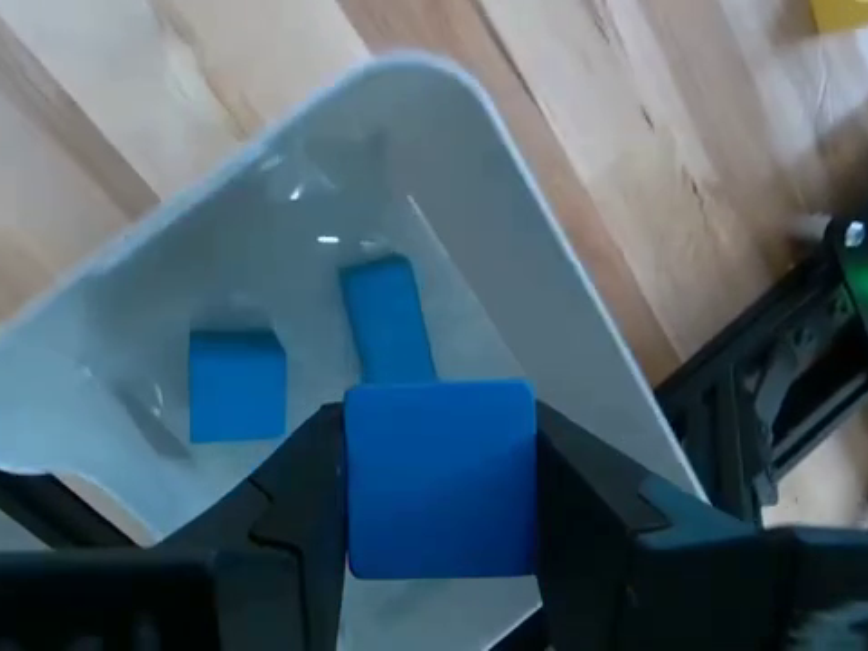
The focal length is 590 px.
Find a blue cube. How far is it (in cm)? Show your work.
Pixel: (234, 384)
Endpoints: (237, 331), (237, 440)
Apparent span = 440 - 331 = 109 px
Actual span ~ 3.5 cm
Depth = focal length * actual span / apparent span = 590 * 3.5 / 109 = 18.9 cm
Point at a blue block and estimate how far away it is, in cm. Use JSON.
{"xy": [440, 478], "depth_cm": 9.1}
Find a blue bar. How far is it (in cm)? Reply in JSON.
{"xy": [386, 324], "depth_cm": 21.2}
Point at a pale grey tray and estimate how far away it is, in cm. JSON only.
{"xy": [472, 163], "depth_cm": 16.3}
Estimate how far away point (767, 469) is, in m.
0.219
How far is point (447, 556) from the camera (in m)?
0.090
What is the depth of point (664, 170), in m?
0.247
